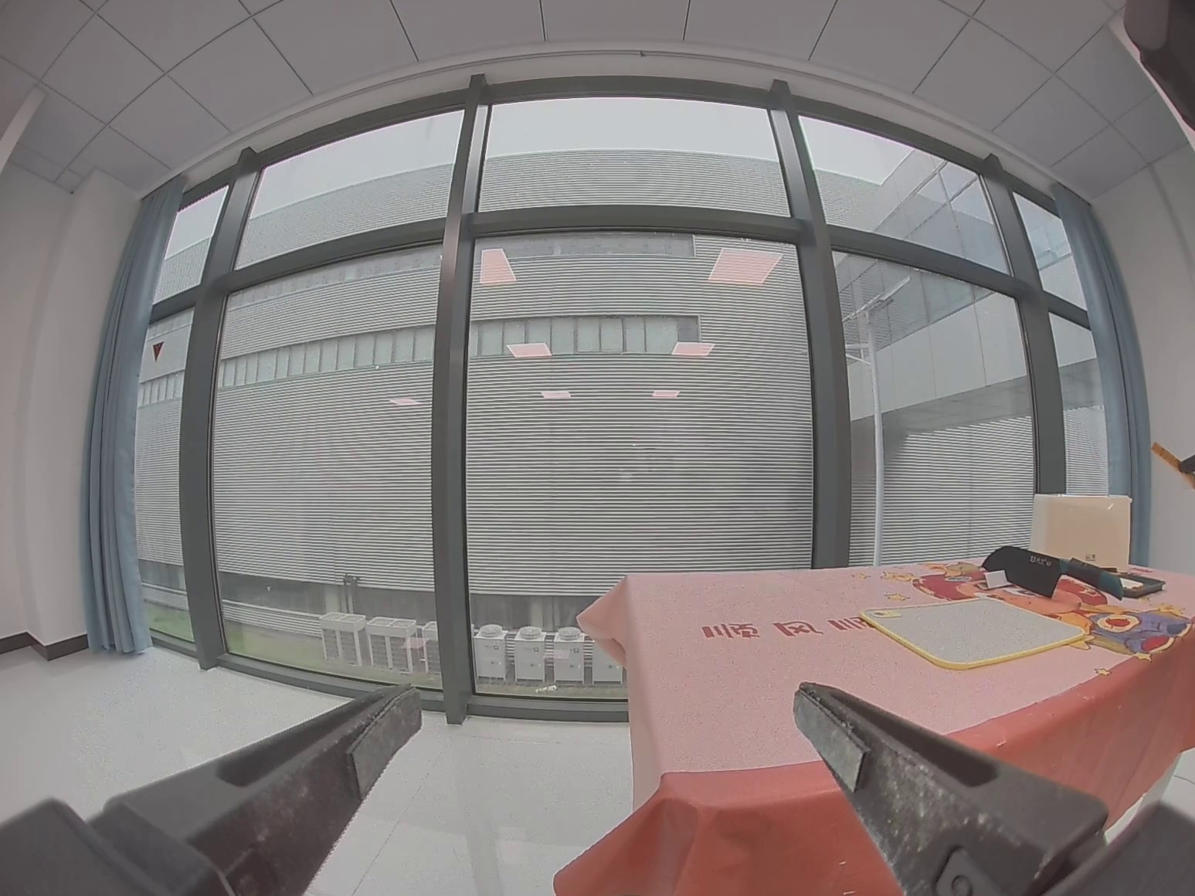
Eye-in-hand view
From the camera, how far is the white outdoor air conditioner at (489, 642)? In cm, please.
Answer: 156.3 cm
